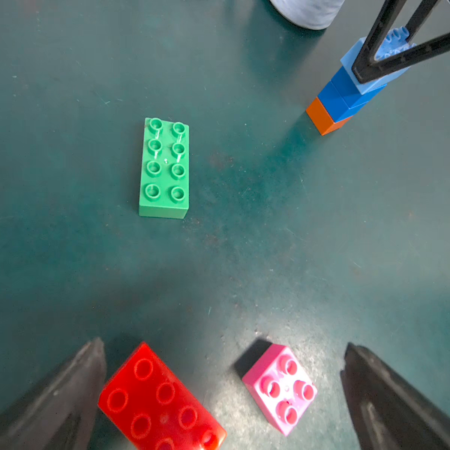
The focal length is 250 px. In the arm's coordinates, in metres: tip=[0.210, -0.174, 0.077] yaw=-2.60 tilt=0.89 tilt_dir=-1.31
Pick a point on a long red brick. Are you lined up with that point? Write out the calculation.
Long red brick: at (159, 405)
Where the gripper would land if it went straight down: (190, 348)
Offset right in the image: about -0.018 m
Offset up in the image: about -0.023 m
Image right, in the arm's axes = (cos(yaw), sin(yaw)) = (cos(-2.60), sin(-2.60)) = (-0.857, -0.516)
Image up, in the arm's axes = (-sin(yaw), cos(yaw)) = (0.516, -0.857)
Move = offset right * image right + offset up * image up = -0.018 * (-0.857, -0.516) + (-0.023) * (0.516, -0.857) = (0.004, 0.029) m
Target = tip + move = (0.210, -0.174) + (0.004, 0.029) = (0.214, -0.145) m
Length of the move = sqrt(0.004^2 + 0.029^2) = 0.029 m
Lined up (within 0.02 m)? 0.029 >= 0.02, so no
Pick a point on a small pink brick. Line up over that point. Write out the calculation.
Small pink brick: at (281, 386)
Where the gripper would land if it went straight down: (190, 348)
Offset right in the image: about 0.048 m
Offset up in the image: about -0.019 m
Image right, in the arm's axes = (cos(yaw), sin(yaw)) = (cos(-2.60), sin(-2.60)) = (-0.857, -0.516)
Image up, in the arm's axes = (-sin(yaw), cos(yaw)) = (0.516, -0.857)
Move = offset right * image right + offset up * image up = 0.048 * (-0.857, -0.516) + (-0.019) * (0.516, -0.857) = (-0.051, -0.008) m
Target = tip + move = (0.210, -0.174) + (-0.051, -0.008) = (0.159, -0.182) m
Length of the move = sqrt((-0.051)^2 + (-0.008)^2) = 0.052 m
Lined up before moving (within 0.02 m)? 0.052 >= 0.02, so no
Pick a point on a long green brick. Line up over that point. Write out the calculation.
Long green brick: at (164, 169)
Where the gripper would land if it went straight down: (190, 348)
Offset right in the image: about -0.026 m
Offset up in the image: about 0.103 m
Image right, in the arm's axes = (cos(yaw), sin(yaw)) = (cos(-2.60), sin(-2.60)) = (-0.857, -0.516)
Image up, in the arm's axes = (-sin(yaw), cos(yaw)) = (0.516, -0.857)
Move = offset right * image right + offset up * image up = -0.026 * (-0.857, -0.516) + 0.103 * (0.516, -0.857) = (0.075, -0.075) m
Target = tip + move = (0.210, -0.174) + (0.075, -0.075) = (0.285, -0.249) m
Length of the move = sqrt(0.075^2 + (-0.075)^2) = 0.106 m
Lined up before moving (within 0.02 m)? 0.106 >= 0.02, so no
